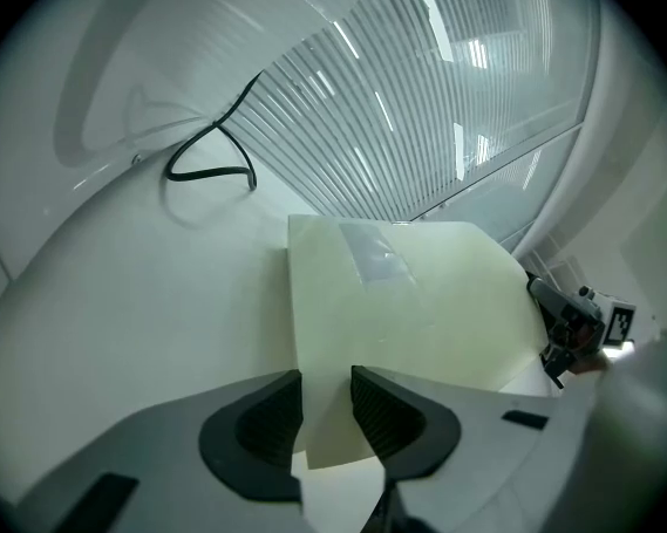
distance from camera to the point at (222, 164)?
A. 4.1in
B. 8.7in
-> B
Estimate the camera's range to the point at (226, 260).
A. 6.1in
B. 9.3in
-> A
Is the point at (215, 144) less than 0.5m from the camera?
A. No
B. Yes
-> B
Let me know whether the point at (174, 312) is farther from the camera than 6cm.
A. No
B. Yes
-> B
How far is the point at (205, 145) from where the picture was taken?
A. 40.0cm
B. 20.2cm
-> B
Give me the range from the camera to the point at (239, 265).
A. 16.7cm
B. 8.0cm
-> A
